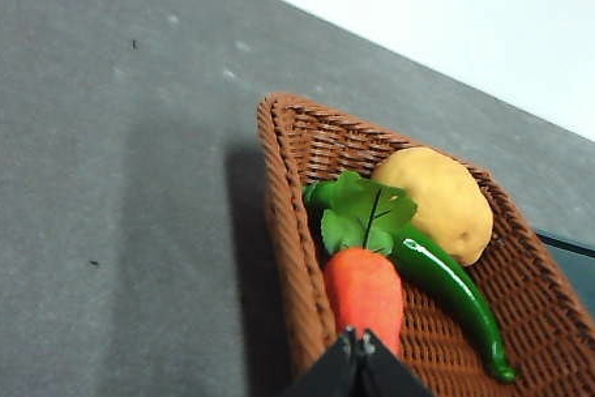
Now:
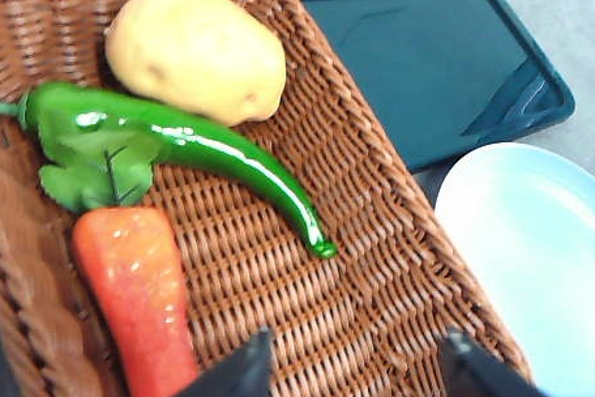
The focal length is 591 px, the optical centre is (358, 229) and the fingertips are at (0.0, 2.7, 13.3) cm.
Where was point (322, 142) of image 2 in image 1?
[513, 293]
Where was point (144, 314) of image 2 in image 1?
[372, 321]
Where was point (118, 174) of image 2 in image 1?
[372, 233]
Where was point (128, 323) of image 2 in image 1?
[359, 323]
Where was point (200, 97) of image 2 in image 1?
[431, 219]
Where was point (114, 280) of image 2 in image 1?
[357, 292]
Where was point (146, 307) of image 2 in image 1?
[374, 322]
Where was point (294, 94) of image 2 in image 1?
[492, 256]
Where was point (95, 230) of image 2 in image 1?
[350, 258]
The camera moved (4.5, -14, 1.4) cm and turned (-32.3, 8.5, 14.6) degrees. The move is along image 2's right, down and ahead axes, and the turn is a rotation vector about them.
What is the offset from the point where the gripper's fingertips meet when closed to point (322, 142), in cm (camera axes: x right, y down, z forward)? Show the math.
In image 1: (513, 293)
Lens distortion: small
With the camera's turn undone = (513, 293) rotated by (32.3, -8.5, -14.6) degrees = (400, -90)
Disparity in y = -90 - 142 = -232 px
Pixels from centre = -90 - 229 = -319 px
Depth = (focal length * move down - pixels from centre * move ahead) / disparity = (591 * (-14) - (-319) * 1.4) / (-232) = (-8274 - (-446.6)) / (-232) = -7827.4 / (-232) = 33.7 cm
Right of the camera = (x - centre x) * depth / focal length = (322 - 358) * 33.7 / 591 = -2.1 cm
Down from the camera = (y - centre y) * depth / focal length = (142 - 229) * 33.7 / 591 = -5.0 cm
Offset = (right, down, depth) - fingertips = (-2.1, -5.0, 33.7) - (0.0, 2.7, 13.3) = (-2.1, -7.7, 20.4) cm
Would closing now pinch that exact spot? no
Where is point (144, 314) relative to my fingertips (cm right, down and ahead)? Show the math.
In image 1: (372, 321)
Lens distortion: small
With the camera's turn undone = (372, 321) rotated by (32.3, -8.5, -14.6) degrees = (259, -20)
Disparity in y = -20 - 314 = -334 px
Pixels from centre = -20 - 229 = -249 px
Depth = (focal length * move down - pixels from centre * move ahead) / disparity = (591 * (-14) - (-249) * 1.4) / (-334) = (-8274 - (-348.6)) / (-334) = -7925.4 / (-334) = 23.7 cm
Right of the camera = (x - centre x) * depth / focal length = (144 - 358) * 23.7 / 591 = -8.6 cm
Down from the camera = (y - centre y) * depth / focal length = (314 - 229) * 23.7 / 591 = 3.4 cm
Offset = (right, down, depth) - fingertips = (-8.6, 3.4, 23.7) - (0.0, 2.7, 13.3) = (-8.6, 0.7, 10.4) cm
Would closing now pinch that exact spot? no
